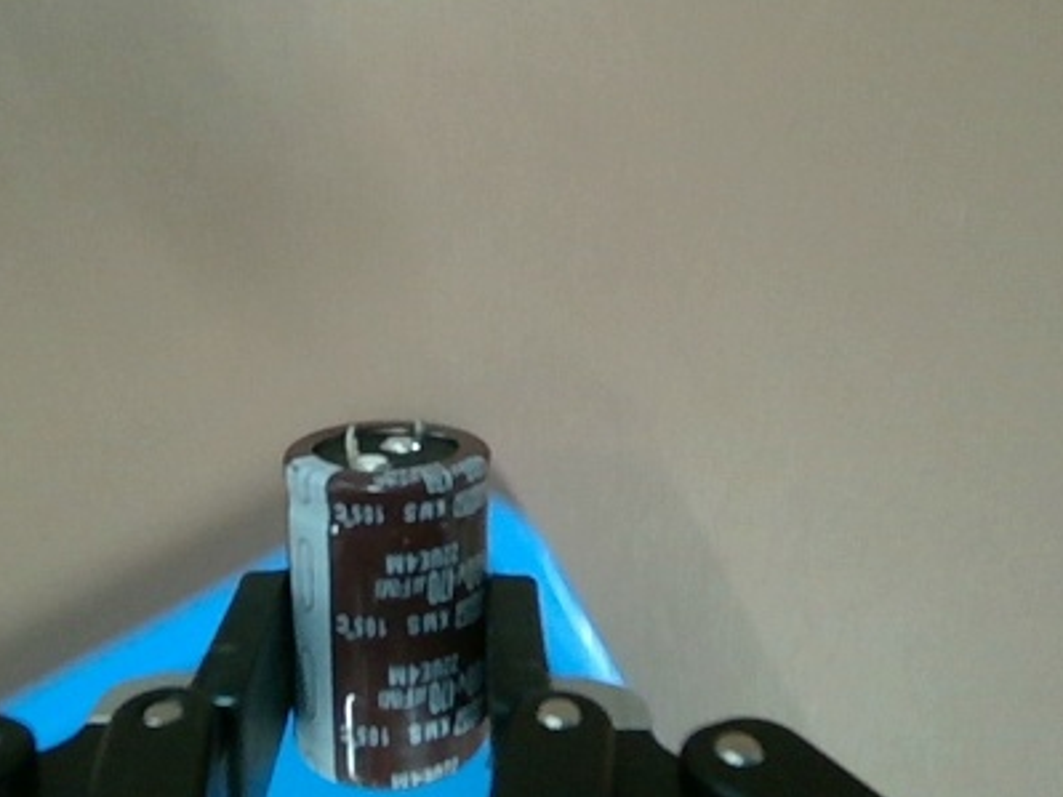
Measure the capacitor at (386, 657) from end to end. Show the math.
Physical size: about 5.1 cm
Edge pixels: (386, 422), (386, 790)
Apparent size = 790 - 422 = 368 px
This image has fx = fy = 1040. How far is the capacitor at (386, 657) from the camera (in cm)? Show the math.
Depth = focal length * physical size / apparent size = 1040 * 5.1 / 368 = 14.4 cm
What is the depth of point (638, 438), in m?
0.320
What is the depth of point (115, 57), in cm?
31.6
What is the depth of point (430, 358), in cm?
31.9
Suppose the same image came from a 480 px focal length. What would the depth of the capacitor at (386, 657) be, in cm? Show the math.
Depth = focal length * physical size / apparent size = 480 * 5.1 / 368 = 6.7 cm
